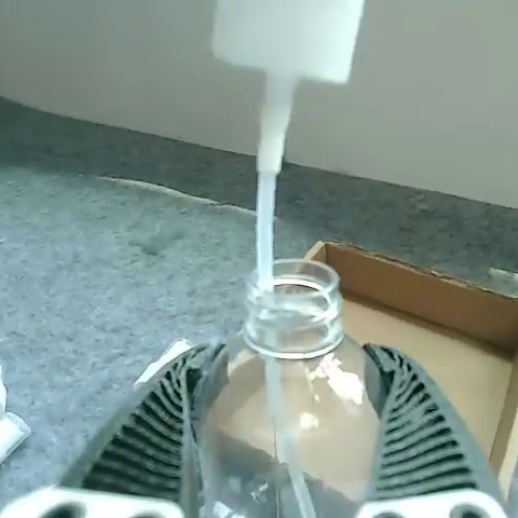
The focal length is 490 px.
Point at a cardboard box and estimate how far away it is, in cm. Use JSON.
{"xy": [477, 339], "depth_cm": 32.7}
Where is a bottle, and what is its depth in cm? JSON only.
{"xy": [292, 334], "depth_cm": 10.4}
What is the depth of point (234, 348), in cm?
11.1
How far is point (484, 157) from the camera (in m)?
0.434
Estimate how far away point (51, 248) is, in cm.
41.1
